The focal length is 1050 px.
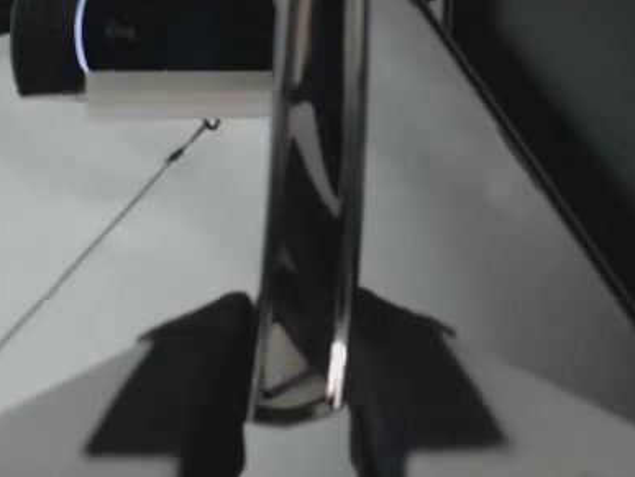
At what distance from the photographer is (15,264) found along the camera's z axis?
67.9 centimetres

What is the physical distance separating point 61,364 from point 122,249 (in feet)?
0.313

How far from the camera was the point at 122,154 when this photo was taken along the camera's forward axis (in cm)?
74.9

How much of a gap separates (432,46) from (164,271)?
0.867 ft

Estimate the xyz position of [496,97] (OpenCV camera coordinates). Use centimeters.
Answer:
(12.0, -9.5, 70.7)

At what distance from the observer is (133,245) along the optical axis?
2.275 feet

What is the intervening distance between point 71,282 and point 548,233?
1.003 feet

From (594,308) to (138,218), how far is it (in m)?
0.303

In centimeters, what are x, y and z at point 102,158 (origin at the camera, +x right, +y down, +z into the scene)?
(-15.3, -5.7, 74.6)

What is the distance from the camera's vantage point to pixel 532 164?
2.210 ft

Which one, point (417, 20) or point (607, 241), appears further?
point (417, 20)

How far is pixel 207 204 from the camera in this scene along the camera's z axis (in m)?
0.721

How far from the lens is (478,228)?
68.9 cm

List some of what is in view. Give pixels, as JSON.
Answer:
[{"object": "fork", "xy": [306, 210]}]

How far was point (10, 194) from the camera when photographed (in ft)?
2.358

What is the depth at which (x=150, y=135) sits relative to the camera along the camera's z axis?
76.3 centimetres

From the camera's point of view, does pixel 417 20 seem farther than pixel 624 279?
Yes
